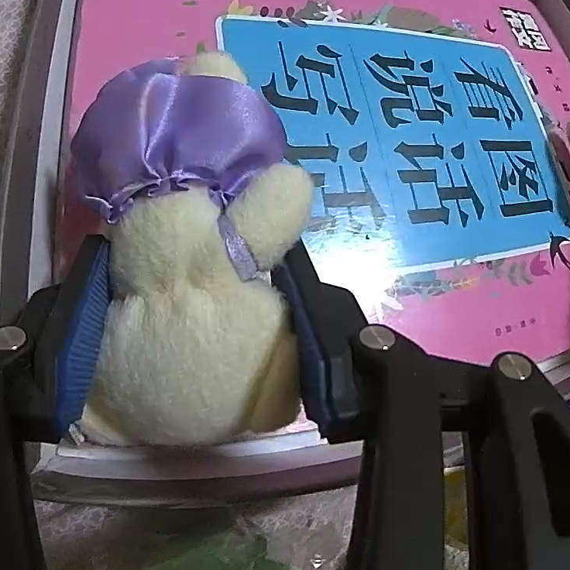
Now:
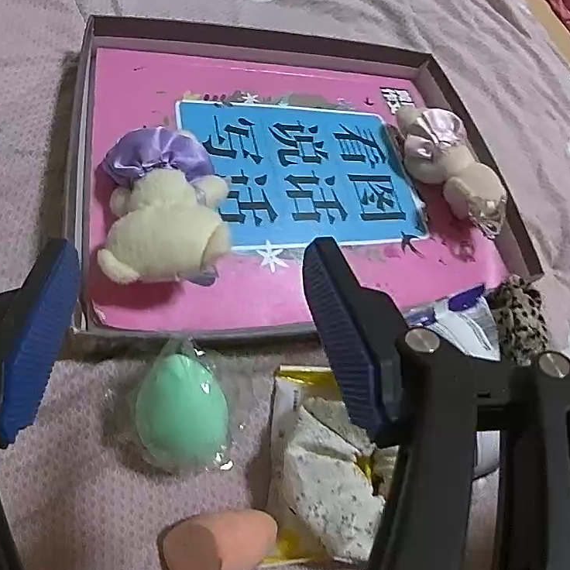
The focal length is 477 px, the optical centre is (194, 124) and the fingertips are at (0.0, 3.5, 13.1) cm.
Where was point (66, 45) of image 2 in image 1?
out of view
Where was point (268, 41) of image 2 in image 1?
out of view
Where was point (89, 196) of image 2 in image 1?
[65, 183]
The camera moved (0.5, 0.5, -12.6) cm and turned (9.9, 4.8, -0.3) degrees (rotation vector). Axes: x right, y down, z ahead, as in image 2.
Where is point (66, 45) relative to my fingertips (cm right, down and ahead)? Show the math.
Match in image 1: out of view, so can't triangulate
Estimated depth ≈ 34.1 cm
Right of the camera ≈ -9.5 cm
Down from the camera ≈ -5.8 cm
Offset = (right, down, depth) - fingertips = (-9.5, -5.8, 34.1) - (0.0, 3.5, 13.1) = (-9.5, -9.3, 21.0) cm
Between the fingers? no
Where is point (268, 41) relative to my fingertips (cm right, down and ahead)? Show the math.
Match in image 1: out of view, so can't triangulate
Estimated depth ≈ 36.7 cm
Right of the camera ≈ 5.8 cm
Down from the camera ≈ -6.5 cm
Offset = (right, down, depth) - fingertips = (5.8, -6.5, 36.7) - (0.0, 3.5, 13.1) = (5.8, -10.0, 23.6) cm
Between the fingers? no
